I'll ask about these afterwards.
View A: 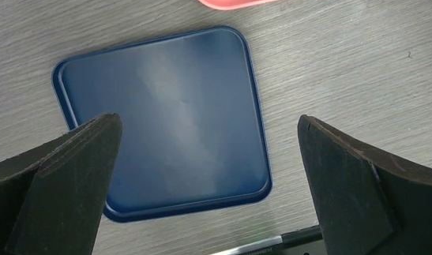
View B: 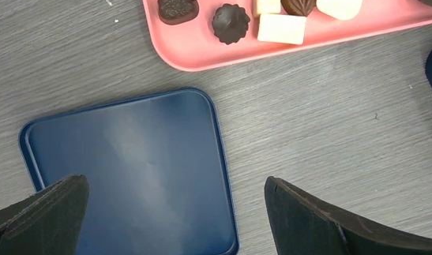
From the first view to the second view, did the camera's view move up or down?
Up
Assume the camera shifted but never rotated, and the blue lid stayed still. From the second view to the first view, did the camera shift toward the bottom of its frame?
Yes
